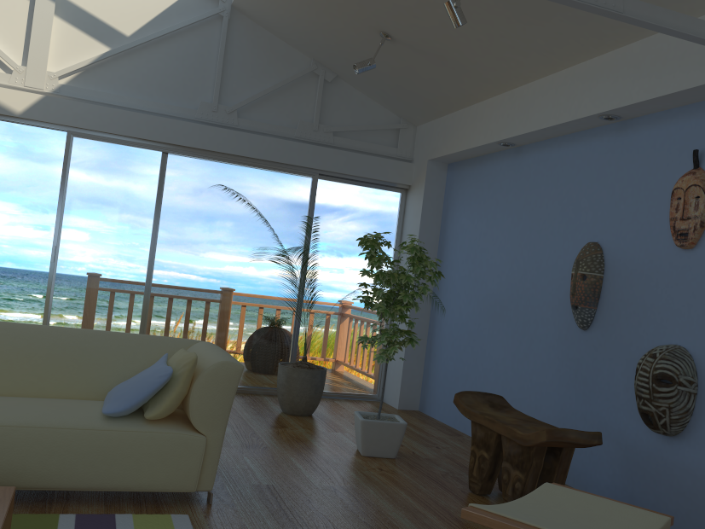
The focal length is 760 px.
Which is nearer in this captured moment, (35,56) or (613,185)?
(613,185)

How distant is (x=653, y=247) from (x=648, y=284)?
0.66 ft

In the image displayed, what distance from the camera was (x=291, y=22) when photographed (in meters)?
6.15

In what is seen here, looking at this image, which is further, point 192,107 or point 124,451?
point 192,107

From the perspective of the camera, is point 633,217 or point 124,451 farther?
point 633,217

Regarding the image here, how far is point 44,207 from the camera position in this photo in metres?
12.2

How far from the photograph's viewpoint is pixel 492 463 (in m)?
3.98

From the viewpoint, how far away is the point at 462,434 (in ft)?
18.8

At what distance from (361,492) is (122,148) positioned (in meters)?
3.68

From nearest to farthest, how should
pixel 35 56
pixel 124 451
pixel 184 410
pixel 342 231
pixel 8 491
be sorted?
pixel 8 491 < pixel 124 451 < pixel 184 410 < pixel 35 56 < pixel 342 231

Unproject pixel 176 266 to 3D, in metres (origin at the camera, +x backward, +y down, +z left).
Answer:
(-6.34, 0.02, 1.46)

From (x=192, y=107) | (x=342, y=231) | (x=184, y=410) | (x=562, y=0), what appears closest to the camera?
(x=562, y=0)

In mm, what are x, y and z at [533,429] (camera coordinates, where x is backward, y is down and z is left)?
(-3714, 819, -898)

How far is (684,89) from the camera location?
12.1 ft

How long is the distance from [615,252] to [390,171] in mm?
2874

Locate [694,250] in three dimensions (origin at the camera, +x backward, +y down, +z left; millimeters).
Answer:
(-3754, -71, -1728)

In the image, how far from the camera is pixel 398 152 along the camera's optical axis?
22.7 feet

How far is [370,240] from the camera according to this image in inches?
178

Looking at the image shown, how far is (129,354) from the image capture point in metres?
3.88

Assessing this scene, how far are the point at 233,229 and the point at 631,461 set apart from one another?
378 cm

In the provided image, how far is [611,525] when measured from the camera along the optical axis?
7.72 feet

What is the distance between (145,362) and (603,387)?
8.33ft

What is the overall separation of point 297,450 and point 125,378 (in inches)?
49.4
